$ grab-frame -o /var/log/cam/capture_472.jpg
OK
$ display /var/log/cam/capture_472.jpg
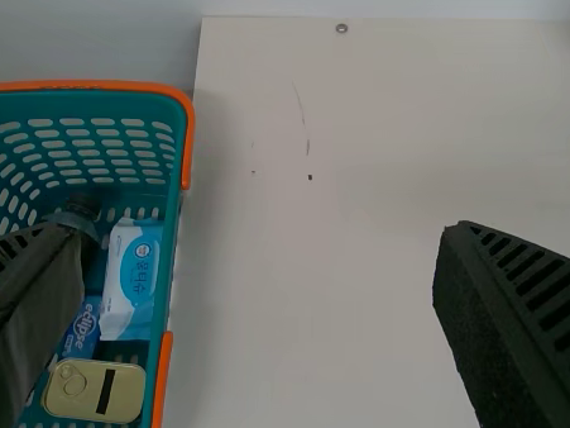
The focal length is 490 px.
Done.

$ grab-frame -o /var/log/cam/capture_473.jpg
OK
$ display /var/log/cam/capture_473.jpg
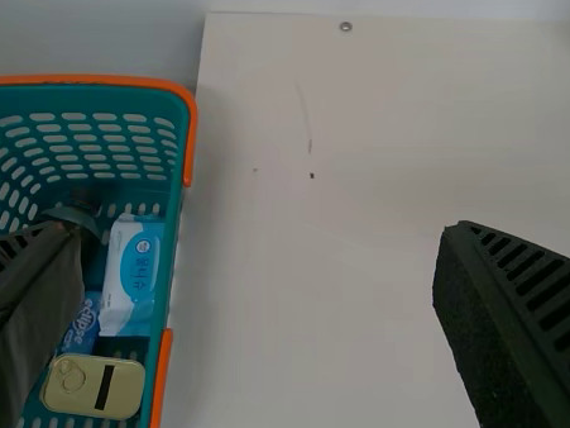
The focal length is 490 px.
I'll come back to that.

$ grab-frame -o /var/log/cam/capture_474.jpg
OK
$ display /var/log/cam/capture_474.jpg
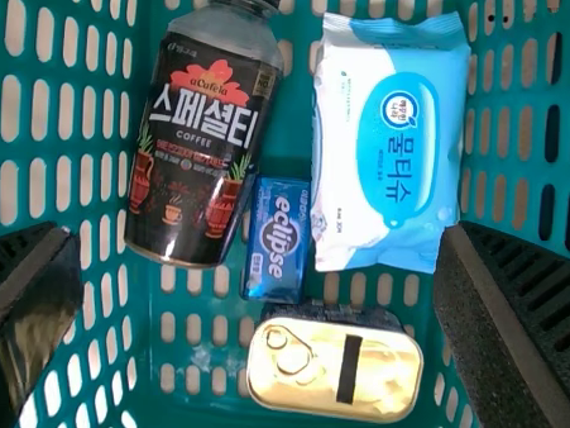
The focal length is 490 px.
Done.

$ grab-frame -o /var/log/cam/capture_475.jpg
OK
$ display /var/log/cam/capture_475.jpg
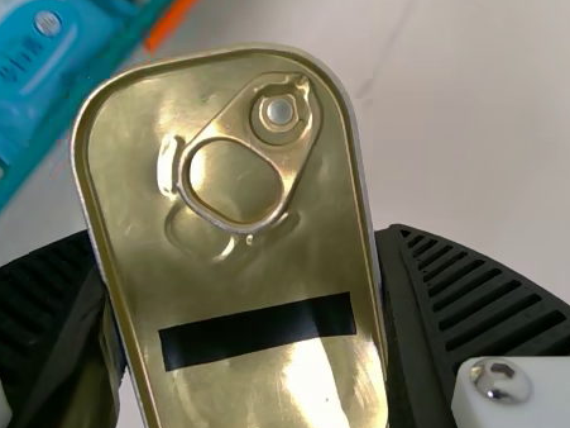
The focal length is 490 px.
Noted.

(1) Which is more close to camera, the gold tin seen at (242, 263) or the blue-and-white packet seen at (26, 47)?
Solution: The gold tin
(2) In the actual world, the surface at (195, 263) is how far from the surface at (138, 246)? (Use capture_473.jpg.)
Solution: 5.0 in
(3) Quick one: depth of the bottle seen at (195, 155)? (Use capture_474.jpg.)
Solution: 9.9 in
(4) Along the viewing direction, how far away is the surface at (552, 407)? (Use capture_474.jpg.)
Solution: 2.7 in
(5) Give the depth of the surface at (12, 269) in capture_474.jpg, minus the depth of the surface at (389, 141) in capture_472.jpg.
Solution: -16.6 in
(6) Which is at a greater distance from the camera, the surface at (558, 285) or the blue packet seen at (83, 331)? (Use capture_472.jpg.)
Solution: The blue packet seen at (83, 331)
